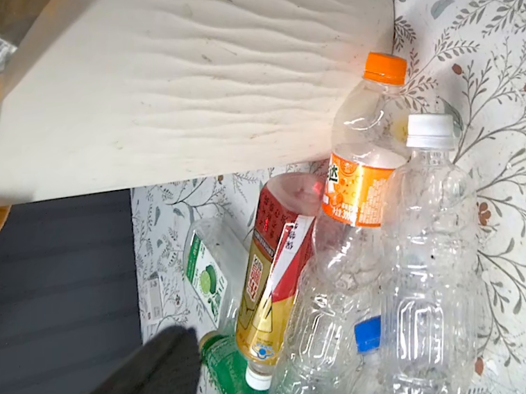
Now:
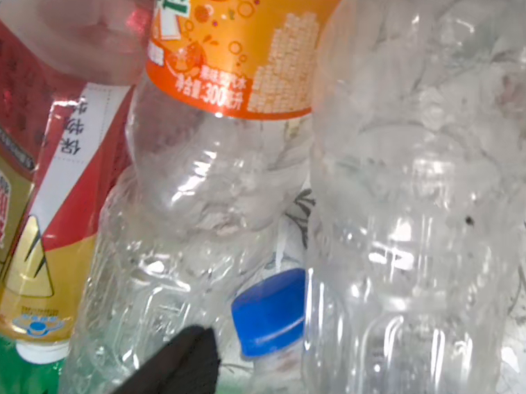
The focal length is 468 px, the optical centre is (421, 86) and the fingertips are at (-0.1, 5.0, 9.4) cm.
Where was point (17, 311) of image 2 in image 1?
[255, 341]
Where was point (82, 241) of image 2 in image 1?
[288, 298]
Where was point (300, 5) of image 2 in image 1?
[379, 176]
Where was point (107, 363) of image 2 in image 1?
[296, 362]
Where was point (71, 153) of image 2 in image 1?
[289, 248]
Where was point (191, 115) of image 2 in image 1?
[337, 228]
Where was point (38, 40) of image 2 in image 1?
[281, 197]
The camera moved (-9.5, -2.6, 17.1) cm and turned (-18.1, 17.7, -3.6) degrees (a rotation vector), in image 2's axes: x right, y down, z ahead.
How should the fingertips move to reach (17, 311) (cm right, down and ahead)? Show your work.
Same point in image 1: (255, 341)
Lens distortion: small, but non-square pixels can throw off triangulation
Depth by eye ~ 19.9 cm
Right of the camera ~ -17.2 cm
Down from the camera ~ 9.0 cm
From the fingertips = (right, down, depth) - fingertips = (-17.2, 9.0, 19.9) - (-0.1, 5.0, 9.4) = (-17.1, 4.0, 10.5) cm
If I closed now, would that point be between the fingertips? no
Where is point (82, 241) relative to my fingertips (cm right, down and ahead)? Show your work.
Same point in image 1: (288, 298)
Lens distortion: small, but non-square pixels can throw off triangulation
Depth by eye ~ 18.7 cm
Right of the camera ~ -13.5 cm
Down from the camera ~ 5.8 cm
From the fingertips = (right, down, depth) - fingertips = (-13.5, 5.8, 18.7) - (-0.1, 5.0, 9.4) = (-13.4, 0.8, 9.3) cm
If I closed now, would that point be between the fingertips? no
